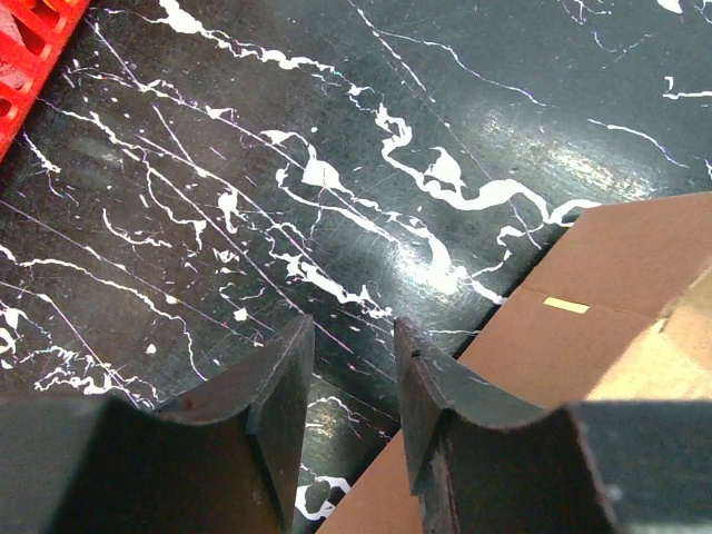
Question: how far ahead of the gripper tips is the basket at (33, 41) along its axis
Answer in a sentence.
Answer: Counting only the direction the gripper points, the basket at (33, 41) is ahead of the jaw tips by 124 mm.

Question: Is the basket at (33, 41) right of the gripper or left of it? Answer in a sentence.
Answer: Aligning the TCP with the basket at (33, 41) requires a shift to the left.

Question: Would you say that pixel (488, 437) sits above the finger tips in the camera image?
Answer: No.

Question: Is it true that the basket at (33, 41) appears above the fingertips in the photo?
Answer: Yes.

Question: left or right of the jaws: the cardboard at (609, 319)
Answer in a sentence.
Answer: From the hand's current position, the cardboard at (609, 319) is to the right.

